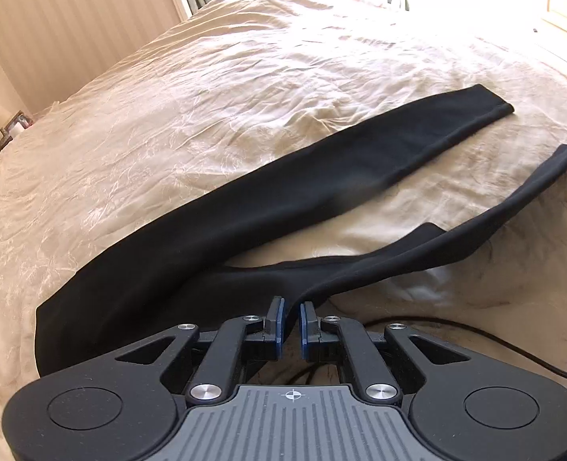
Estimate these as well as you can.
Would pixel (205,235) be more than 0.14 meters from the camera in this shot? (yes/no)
yes
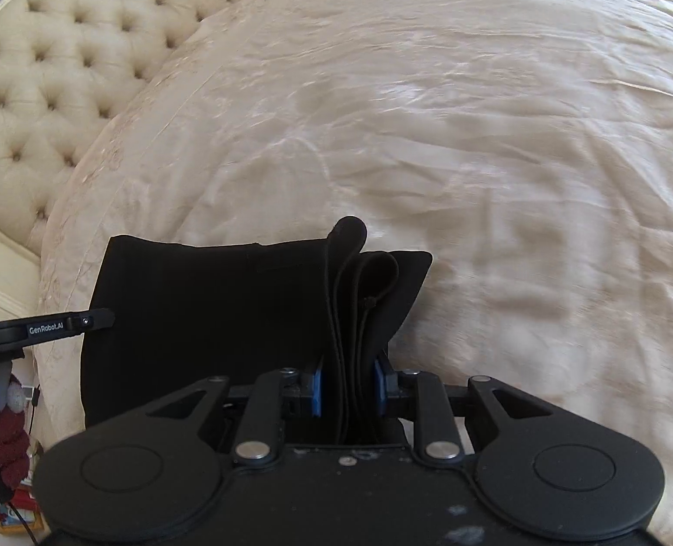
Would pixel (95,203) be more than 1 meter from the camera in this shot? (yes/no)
no
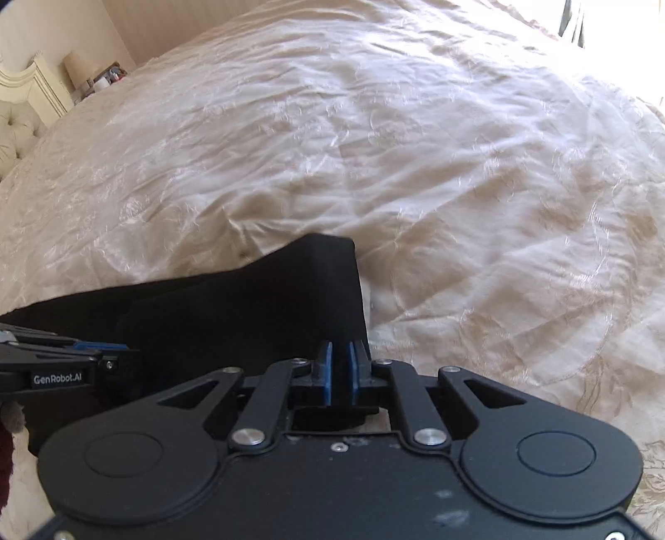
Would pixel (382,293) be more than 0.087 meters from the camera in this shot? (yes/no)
yes
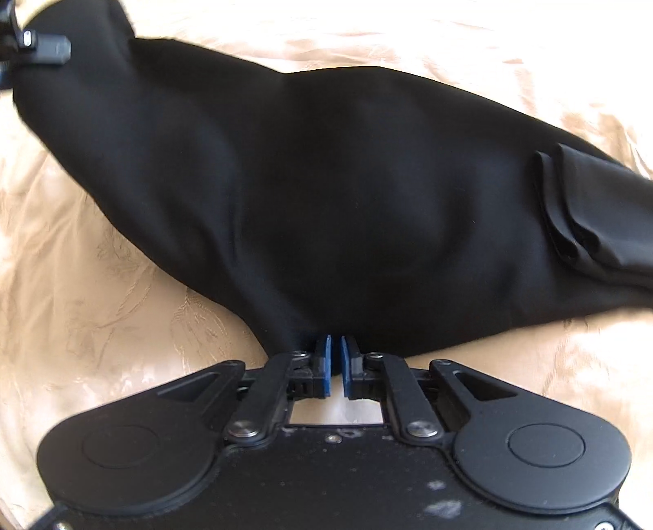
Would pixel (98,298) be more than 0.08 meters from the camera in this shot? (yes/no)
yes
